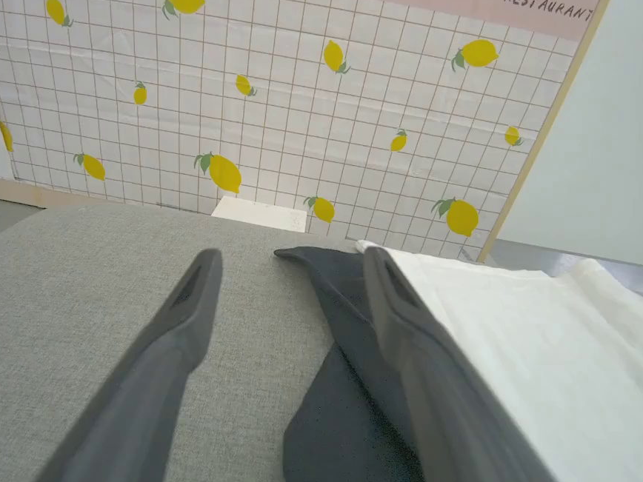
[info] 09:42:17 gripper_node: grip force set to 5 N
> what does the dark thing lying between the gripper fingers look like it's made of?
some kind of fabric
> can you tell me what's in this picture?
a gripper's two fingers reach over a grey surface with a dark cloth-like item and a white cloth on it, in front of a white grid backdrop printed with yellow lemons.
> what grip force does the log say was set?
the log says the grip force was set to 5 N.
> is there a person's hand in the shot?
no, there's no hand in view.
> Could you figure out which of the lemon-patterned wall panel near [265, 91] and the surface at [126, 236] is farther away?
The lemon-patterned wall panel near [265, 91]
